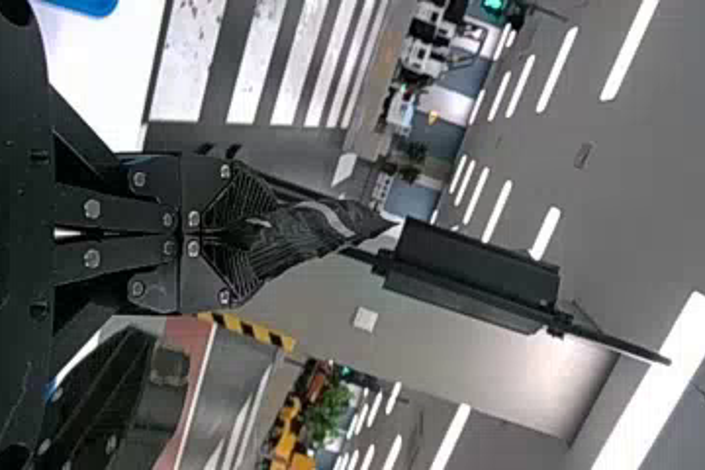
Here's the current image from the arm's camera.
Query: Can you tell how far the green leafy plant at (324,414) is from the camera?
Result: approximately 939.7 cm
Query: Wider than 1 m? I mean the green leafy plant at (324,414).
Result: no
